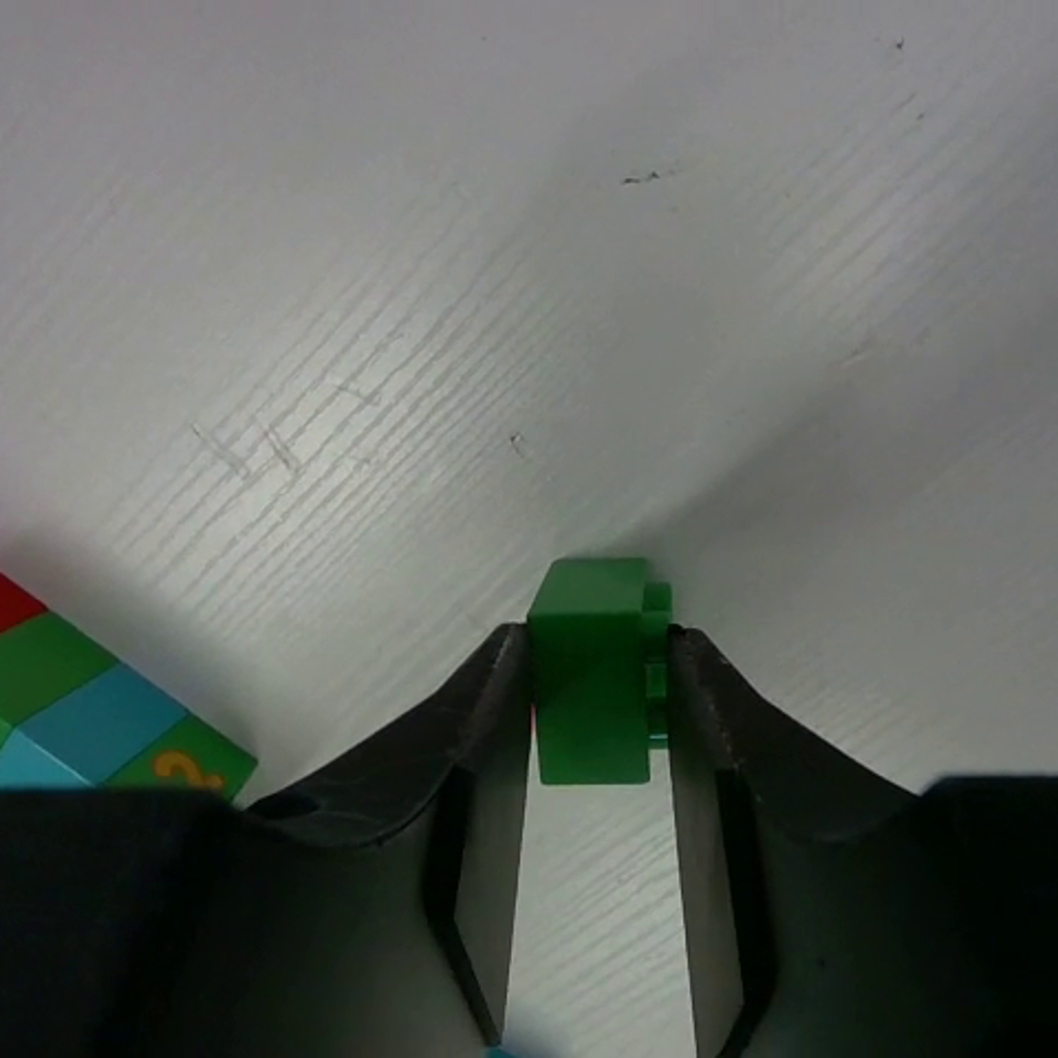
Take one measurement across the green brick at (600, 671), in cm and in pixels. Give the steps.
Actual size ≈ 4.1 cm
Endpoints: (600, 558), (600, 783)
Apparent size = 783 − 558 = 225 px
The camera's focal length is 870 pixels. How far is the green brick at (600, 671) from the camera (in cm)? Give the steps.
Distance = focal length × actual size / apparent size = 870 × 4.1 / 225 = 15.9 cm
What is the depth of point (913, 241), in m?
0.15
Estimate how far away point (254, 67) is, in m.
0.15
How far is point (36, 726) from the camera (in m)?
0.16
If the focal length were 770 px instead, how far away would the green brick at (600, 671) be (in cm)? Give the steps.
Distance = focal length × actual size / apparent size = 770 × 4.1 / 225 = 14.0 cm
